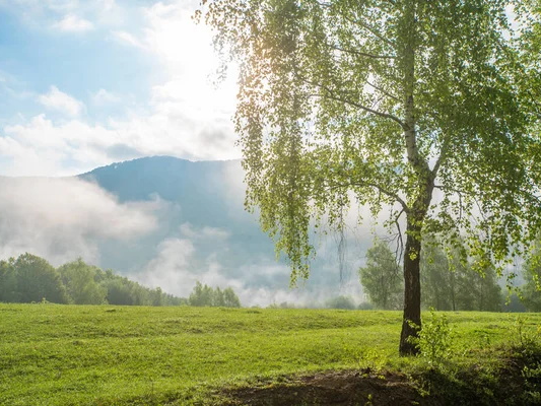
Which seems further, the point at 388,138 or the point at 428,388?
the point at 388,138

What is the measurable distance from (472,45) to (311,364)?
1248 cm

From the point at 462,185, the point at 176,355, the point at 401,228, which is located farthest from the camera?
the point at 176,355

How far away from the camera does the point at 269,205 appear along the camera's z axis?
12.8 metres

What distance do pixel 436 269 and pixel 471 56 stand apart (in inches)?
2515

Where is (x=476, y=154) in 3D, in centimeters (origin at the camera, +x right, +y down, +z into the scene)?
(556, -130, 1062)

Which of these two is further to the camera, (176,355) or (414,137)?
(176,355)

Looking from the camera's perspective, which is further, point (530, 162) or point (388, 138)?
point (388, 138)

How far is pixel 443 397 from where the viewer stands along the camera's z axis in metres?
9.17

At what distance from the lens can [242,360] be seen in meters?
16.6

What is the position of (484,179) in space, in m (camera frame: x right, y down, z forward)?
(5.59, -0.62, 10.28)

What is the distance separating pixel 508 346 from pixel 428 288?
61.3m

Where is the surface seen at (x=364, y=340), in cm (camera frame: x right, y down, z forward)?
(489, 711, 2049)

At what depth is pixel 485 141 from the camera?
10.1 metres

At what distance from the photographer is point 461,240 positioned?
34.7ft

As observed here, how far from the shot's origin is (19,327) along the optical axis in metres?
22.7

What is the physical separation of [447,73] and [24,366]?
60.5 ft

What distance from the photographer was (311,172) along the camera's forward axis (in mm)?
12111

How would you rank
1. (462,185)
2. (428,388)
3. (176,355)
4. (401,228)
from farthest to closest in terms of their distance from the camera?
(176,355) → (401,228) → (462,185) → (428,388)

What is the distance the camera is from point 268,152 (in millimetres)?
12792

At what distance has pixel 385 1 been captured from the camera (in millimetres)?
13239

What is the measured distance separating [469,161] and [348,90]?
4.70 meters

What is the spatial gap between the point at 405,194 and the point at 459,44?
175 inches
